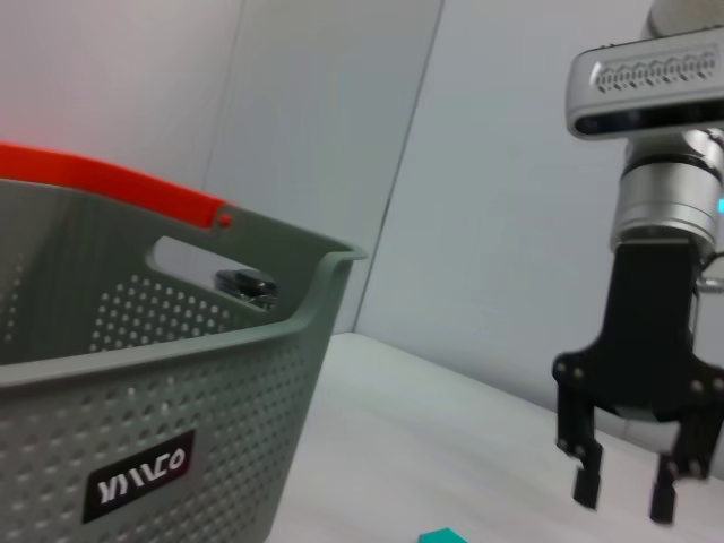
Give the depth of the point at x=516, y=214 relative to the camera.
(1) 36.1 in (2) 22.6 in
1
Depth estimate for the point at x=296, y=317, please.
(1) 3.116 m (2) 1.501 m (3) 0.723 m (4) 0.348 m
4
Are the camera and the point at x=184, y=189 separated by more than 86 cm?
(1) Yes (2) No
2
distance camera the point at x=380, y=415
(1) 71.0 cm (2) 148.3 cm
1
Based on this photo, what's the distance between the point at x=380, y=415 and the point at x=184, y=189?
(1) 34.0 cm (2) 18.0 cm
1
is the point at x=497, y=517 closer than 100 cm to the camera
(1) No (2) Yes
2
